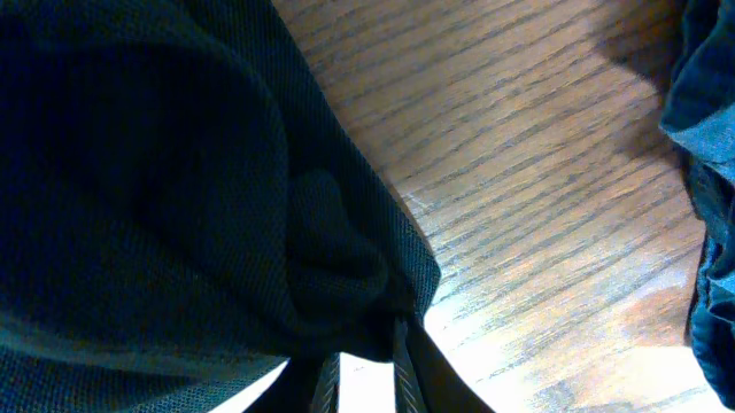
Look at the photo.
Looking at this frame, how far are the fingertips from the navy garment located at 697,121?
[1] 6 cm
[2] 8 cm
[2] 8 cm

From the jaws, how far left or right is the dark cloth located at 215,252?
[1] left by 3 cm
[2] right by 3 cm
[1] left by 3 cm

Identify whether the end effector should move up or down in the wrist image to point at the dark cloth located at 215,252.
[1] down
[2] up
[2] up

